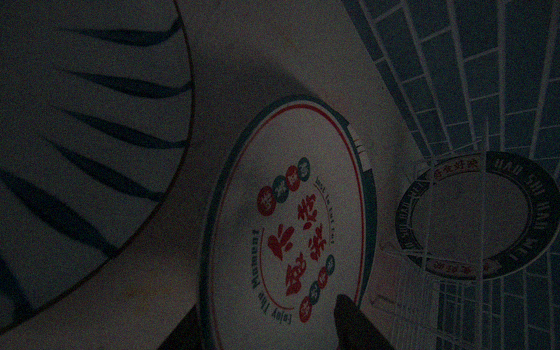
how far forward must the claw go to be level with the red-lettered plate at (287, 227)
~6.5cm

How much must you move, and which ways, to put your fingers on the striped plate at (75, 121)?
left by 8.8cm, up by 7.5cm and forward by 3.3cm

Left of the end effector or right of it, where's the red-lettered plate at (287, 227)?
right

